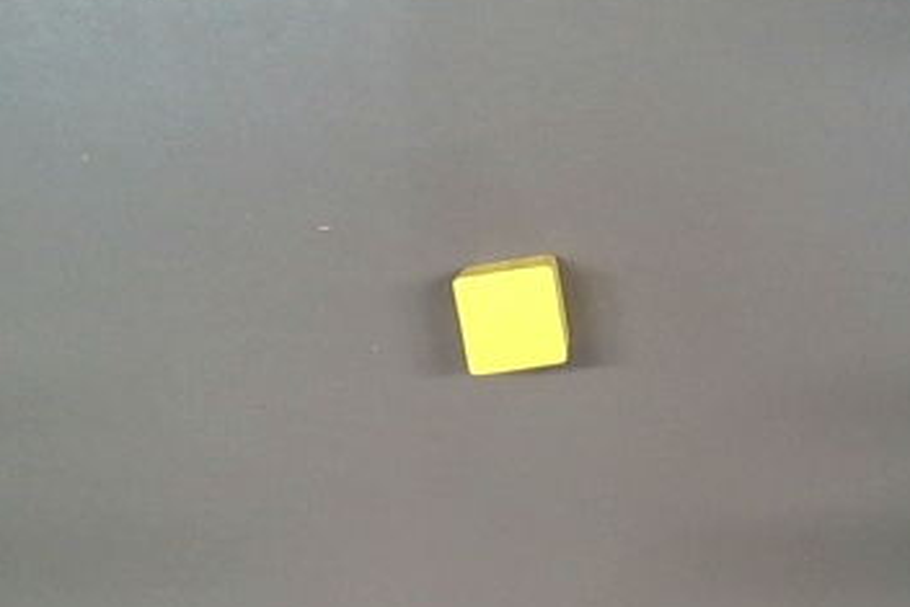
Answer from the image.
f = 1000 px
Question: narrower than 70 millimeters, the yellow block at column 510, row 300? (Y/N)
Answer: Y

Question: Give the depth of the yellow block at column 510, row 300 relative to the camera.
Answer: Around 0.491 meters

